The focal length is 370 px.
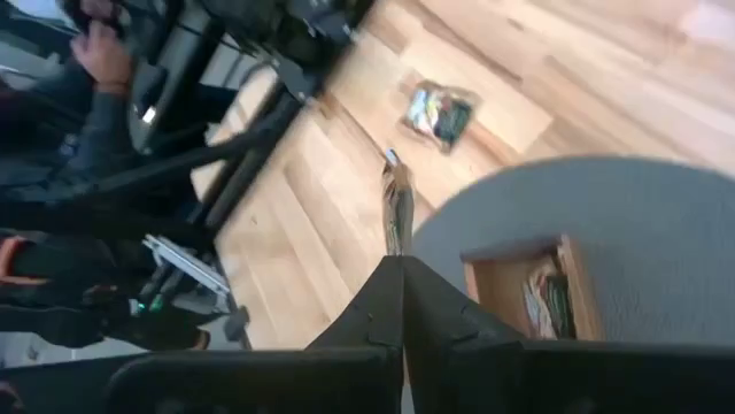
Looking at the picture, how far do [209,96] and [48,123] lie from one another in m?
0.76

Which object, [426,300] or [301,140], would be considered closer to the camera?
[426,300]

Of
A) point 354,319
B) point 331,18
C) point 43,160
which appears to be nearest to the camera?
point 354,319

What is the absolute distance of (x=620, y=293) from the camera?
267 mm

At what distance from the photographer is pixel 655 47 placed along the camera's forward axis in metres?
0.28

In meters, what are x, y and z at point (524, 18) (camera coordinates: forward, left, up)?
(0.357, -0.155, 0.184)

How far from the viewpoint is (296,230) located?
51.4cm

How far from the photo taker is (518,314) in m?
0.29

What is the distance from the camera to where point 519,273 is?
0.29 meters

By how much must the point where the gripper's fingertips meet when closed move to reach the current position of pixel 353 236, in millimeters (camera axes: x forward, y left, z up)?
(337, 24, -13)

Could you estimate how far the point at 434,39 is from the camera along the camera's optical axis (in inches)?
16.63

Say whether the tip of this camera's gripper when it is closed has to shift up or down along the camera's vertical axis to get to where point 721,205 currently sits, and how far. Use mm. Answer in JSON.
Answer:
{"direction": "up", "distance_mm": 22}

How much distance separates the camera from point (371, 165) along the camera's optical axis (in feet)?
1.47

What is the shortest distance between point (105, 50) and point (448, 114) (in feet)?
2.76

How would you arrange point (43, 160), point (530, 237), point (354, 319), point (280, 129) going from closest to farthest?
1. point (354, 319)
2. point (530, 237)
3. point (280, 129)
4. point (43, 160)

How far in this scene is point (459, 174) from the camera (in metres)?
0.37

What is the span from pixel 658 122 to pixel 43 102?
150.8cm

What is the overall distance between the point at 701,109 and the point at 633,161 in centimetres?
5.2

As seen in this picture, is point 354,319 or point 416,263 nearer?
point 354,319

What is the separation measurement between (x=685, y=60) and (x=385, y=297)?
327 millimetres

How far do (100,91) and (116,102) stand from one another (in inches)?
1.92

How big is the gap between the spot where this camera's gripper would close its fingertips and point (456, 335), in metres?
0.05

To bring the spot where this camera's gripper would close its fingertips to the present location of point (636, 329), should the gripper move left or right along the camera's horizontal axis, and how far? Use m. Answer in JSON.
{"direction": "right", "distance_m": 0.180}

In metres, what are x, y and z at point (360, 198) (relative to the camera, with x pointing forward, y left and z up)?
(0.451, 0.005, 0.014)

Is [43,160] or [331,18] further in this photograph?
[43,160]

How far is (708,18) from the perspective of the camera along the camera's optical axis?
10.48 inches

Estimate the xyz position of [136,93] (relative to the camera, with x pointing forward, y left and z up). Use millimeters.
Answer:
(780, 482, 245)
